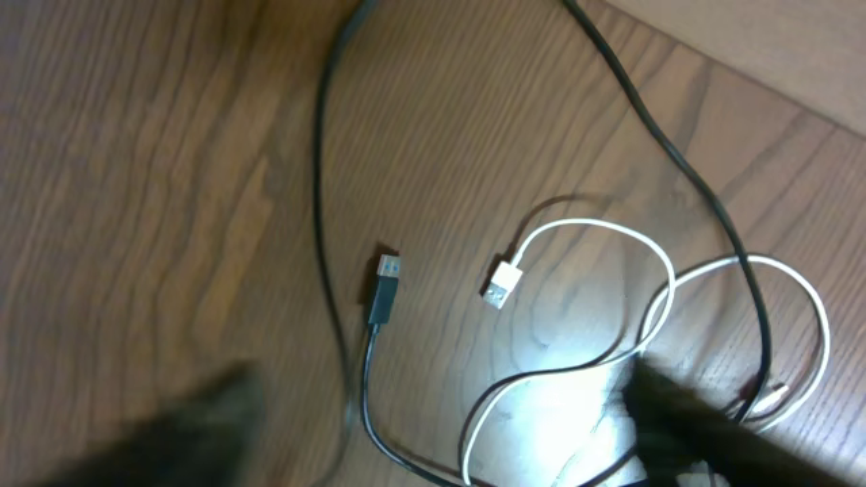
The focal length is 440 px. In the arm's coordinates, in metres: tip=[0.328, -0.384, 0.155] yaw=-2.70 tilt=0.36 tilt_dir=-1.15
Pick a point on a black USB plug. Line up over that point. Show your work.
Black USB plug: pixel (389, 261)
Where the gripper would land: (427, 281)
Gap right in the image ≈ -0.023 m
Gap up in the image ≈ 0.013 m
Image right, in the arm's axes = (cos(yaw), sin(yaw)) = (cos(-2.70), sin(-2.70)) = (-0.904, -0.427)
Image up, in the arm's axes = (-sin(yaw), cos(yaw)) = (0.427, -0.904)
Move = gap right × image right + gap up × image up = -0.023 × (-0.904, -0.427) + 0.013 × (0.427, -0.904) = (0.026, -0.002) m
New position = tip + move = (0.328, -0.384) + (0.026, -0.002) = (0.354, -0.386) m
Length of the move = √(0.026² + (-0.002)²) = 0.026 m
Already lined up (within 0.02 m)? 0.026 ≥ 0.02, so no
